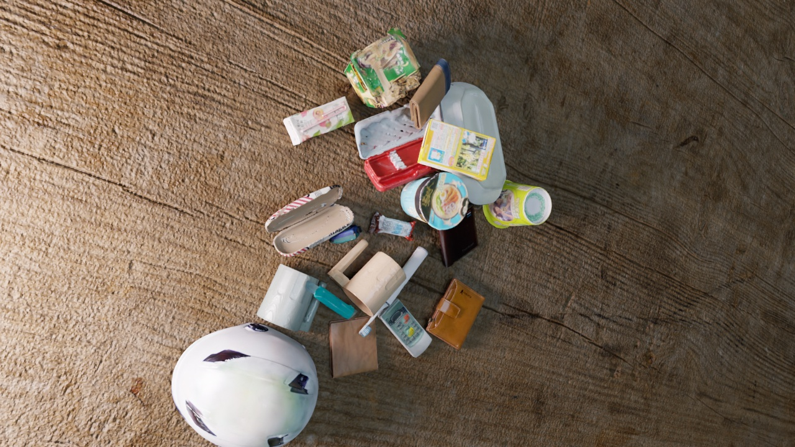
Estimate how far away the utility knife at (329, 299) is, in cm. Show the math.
Edges: (308, 286), (352, 317)
Real size parallel to the image plane: about 10.1 cm
Apparent size = sqrt((352 - 308)^2 + (317 - 286)^2) = 54 px
Focal length: about 570 px
Depth = focal length * real size / apparent size = 570 * 10.1 / 54 = 106.6 cm
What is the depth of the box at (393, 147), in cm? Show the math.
Edges: (382, 112), (408, 182)
Real size parallel to the image plane: about 15.1 cm
Apparent size = sqrt((408 - 382)^2 + (182 - 112)^2) = 75 px
Depth = focal length * real size / apparent size = 570 * 15.1 / 75 = 114.8 cm
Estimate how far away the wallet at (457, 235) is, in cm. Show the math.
Edges: (470, 204), (445, 266)
Real size parallel to the image plane: about 14.2 cm
Apparent size = sqrt((470 - 445)^2 + (266 - 204)^2) = 67 px
Depth = focal length * real size / apparent size = 570 * 14.2 / 67 = 120.8 cm
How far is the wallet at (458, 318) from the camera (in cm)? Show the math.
Edges: (468, 287), (442, 340)
Real size parallel to the image plane: about 13.1 cm
Apparent size = sqrt((468 - 442)^2 + (340 - 287)^2) = 59 px
Depth = focal length * real size / apparent size = 570 * 13.1 / 59 = 126.6 cm
